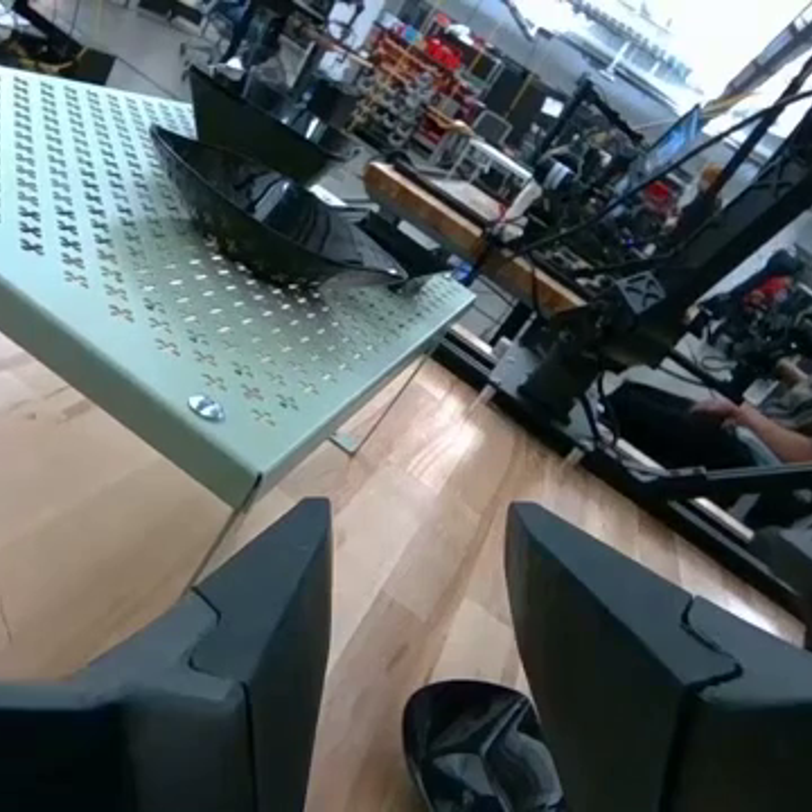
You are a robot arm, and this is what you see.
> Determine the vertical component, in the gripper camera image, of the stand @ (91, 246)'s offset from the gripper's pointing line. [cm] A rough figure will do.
Up 3 cm.
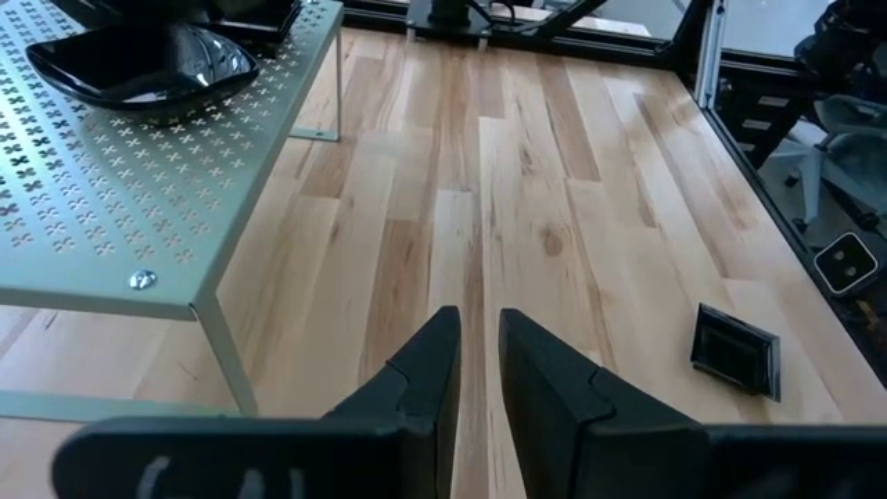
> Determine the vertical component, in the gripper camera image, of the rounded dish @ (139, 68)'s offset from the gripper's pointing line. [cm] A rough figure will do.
Up 7 cm.
